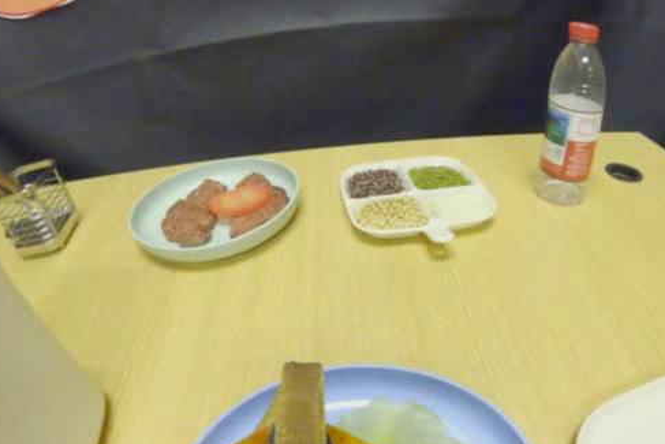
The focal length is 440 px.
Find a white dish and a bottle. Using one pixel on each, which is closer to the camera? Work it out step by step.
White dish: at (231, 170), depth ≈ 57.9 cm
Bottle: at (576, 81), depth ≈ 37.0 cm
Comparison: 37.0 < 57.9
Closer: bottle
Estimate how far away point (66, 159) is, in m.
0.73
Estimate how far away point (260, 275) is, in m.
0.42
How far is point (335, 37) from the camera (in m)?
0.66
